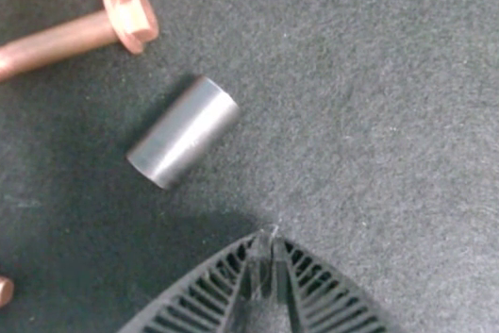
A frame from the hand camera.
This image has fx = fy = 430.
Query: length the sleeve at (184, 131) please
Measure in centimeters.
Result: Around 3.4 cm, longest side.
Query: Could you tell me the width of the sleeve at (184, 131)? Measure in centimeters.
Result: 1.7 cm wide.
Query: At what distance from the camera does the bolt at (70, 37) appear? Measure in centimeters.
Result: 13.6 cm.
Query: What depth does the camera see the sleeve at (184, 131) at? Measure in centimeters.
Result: 12.7 cm, roughly.
